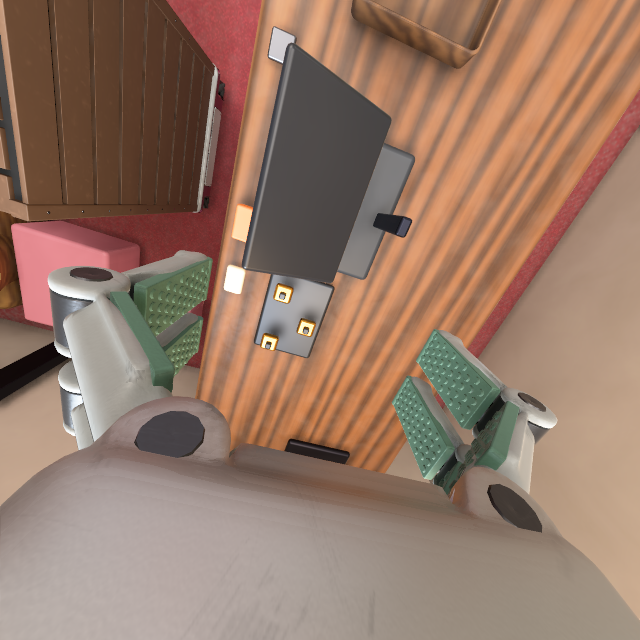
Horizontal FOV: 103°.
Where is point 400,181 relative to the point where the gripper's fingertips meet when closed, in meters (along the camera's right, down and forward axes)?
(0.136, -0.239, 0.290)

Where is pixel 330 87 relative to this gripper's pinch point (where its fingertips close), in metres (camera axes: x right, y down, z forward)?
(0.013, -0.225, 0.105)

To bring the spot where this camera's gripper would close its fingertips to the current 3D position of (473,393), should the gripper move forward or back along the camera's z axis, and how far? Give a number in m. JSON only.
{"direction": "back", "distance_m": 0.035}

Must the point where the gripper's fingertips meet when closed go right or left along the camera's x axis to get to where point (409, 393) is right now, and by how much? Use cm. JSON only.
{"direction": "right", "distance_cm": 4.9}

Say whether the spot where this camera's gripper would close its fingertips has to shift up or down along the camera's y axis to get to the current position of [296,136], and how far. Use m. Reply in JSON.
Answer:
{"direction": "up", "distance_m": 0.185}

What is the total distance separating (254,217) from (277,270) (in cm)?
6.4

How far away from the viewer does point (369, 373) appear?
0.61 meters

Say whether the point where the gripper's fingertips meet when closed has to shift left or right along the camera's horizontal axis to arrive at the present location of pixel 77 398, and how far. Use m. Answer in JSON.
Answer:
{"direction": "left", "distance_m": 0.066}

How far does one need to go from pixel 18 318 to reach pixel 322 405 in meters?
1.94

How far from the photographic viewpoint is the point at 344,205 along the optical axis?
301 mm

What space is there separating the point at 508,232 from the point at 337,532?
0.60 metres

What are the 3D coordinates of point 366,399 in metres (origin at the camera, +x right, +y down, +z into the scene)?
(0.117, 0.201, 0.640)

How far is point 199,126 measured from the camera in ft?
3.00

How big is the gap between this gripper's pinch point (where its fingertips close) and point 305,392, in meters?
0.53

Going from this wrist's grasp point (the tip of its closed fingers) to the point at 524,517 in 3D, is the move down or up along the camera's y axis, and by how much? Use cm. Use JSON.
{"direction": "down", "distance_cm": 2.2}

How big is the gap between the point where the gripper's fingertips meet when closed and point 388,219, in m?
0.29

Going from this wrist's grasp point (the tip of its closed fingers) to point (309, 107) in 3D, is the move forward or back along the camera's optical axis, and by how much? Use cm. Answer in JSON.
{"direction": "forward", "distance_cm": 10.5}

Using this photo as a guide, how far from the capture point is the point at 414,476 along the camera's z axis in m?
1.42

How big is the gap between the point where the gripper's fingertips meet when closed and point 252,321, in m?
0.44

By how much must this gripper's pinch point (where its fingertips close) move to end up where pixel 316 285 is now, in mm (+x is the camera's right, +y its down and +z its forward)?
(-4, -79, 372)
